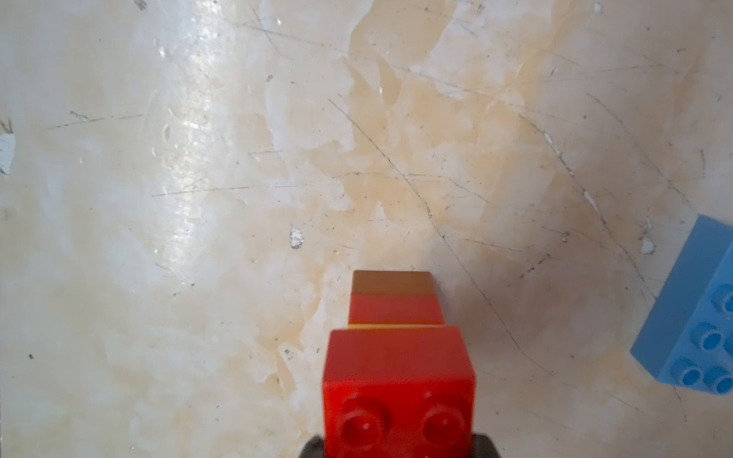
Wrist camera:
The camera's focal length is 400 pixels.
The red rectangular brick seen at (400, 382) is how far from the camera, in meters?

0.076 m.

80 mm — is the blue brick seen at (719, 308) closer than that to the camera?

No.

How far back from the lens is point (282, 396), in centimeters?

18.1 cm.

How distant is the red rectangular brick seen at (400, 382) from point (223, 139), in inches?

4.3 in.

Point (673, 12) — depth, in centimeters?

13.3 cm.

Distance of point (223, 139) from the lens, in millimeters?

149 mm.

